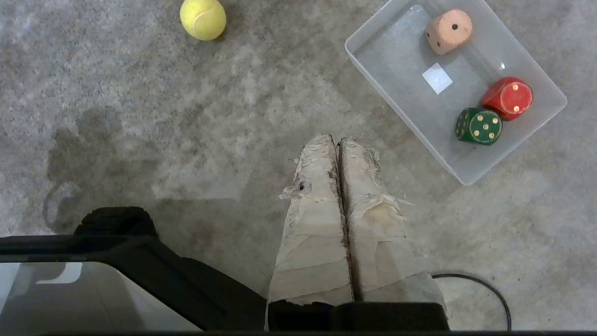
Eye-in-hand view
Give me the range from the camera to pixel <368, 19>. 50.4 cm
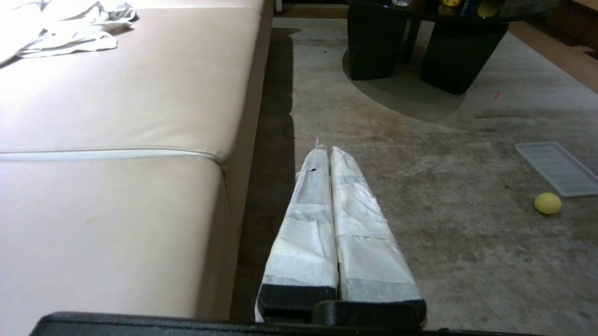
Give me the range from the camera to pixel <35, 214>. 37.9 cm
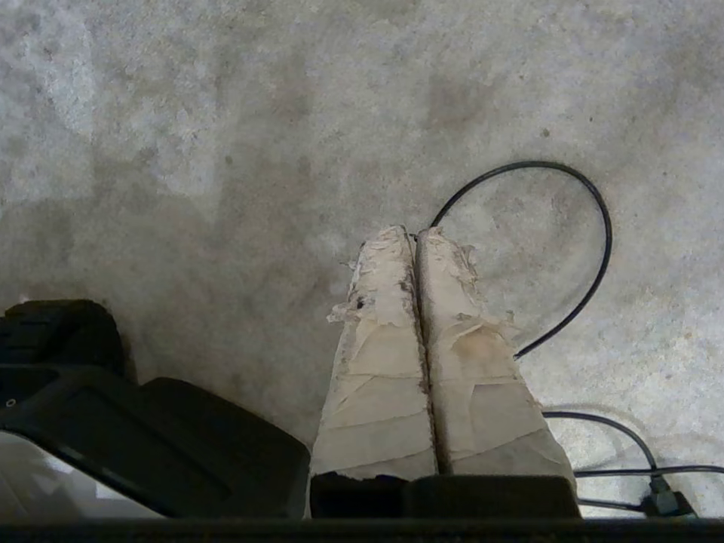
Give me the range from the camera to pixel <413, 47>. 43.0 cm
